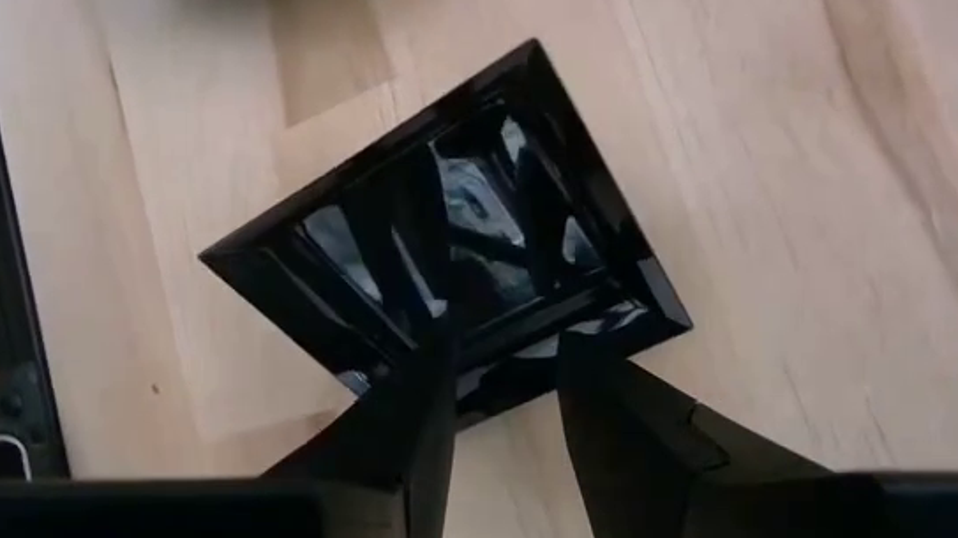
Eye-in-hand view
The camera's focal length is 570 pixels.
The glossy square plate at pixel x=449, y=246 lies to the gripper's left.
